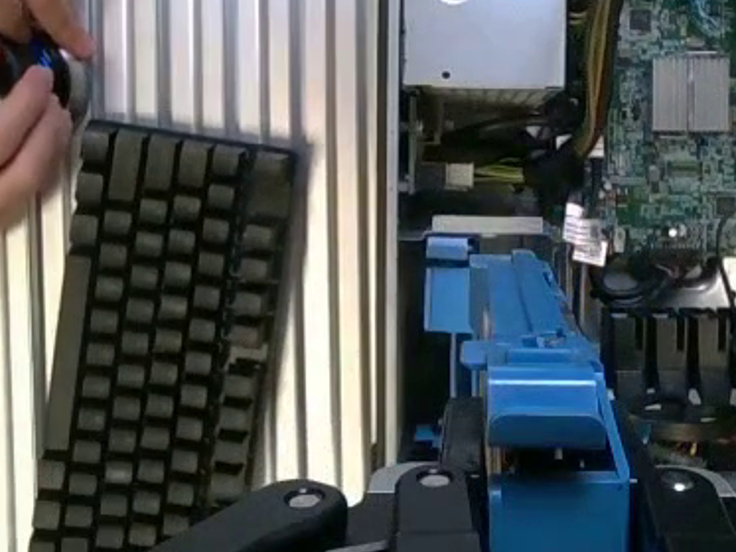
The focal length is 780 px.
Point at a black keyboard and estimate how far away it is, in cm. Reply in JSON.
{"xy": [178, 253], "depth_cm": 44.2}
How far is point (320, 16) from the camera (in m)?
0.47
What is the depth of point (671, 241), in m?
0.45
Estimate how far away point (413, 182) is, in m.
0.32
